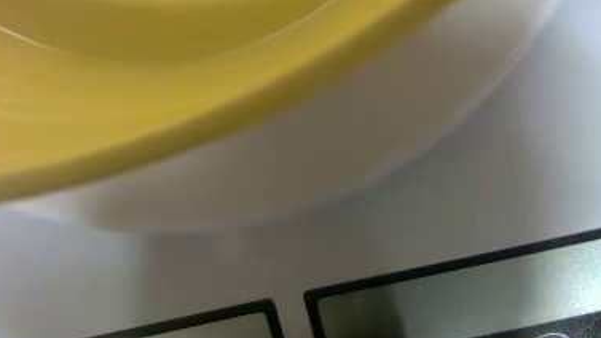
**dist point (201, 166) to point (113, 16)? (Unit: centimetres) Leave out the unit.**
2.7

**How far is point (581, 129) from where the picture was taken? (Unit: centimetres) Leave out the unit.**
8.5

**Distance of point (220, 166) relative to point (139, 324)? (Unit: centimetres) Leave out the unit.**
3.3

**Distance from point (453, 91) to point (217, 19)? (Unit: centimetres) Leave out the unit.**
4.0

**For this image, is point (217, 19) less than 15cm away from the camera?**
Yes.

**distance from camera to point (220, 166)? (Unit: centimetres) Leave out the unit.**
8.8

